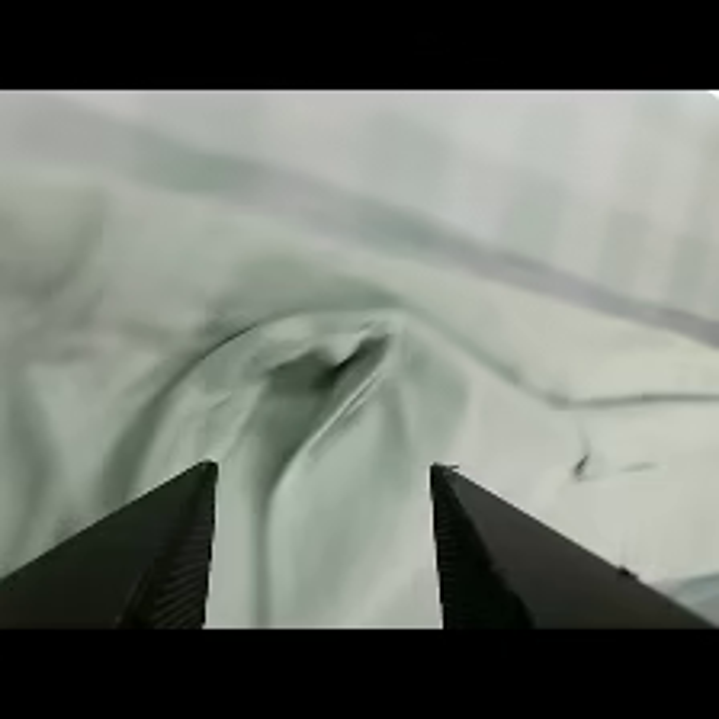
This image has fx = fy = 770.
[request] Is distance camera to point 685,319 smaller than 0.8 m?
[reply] Yes.
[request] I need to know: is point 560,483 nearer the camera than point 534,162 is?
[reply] No.
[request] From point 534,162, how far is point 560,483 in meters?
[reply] 0.17 m.
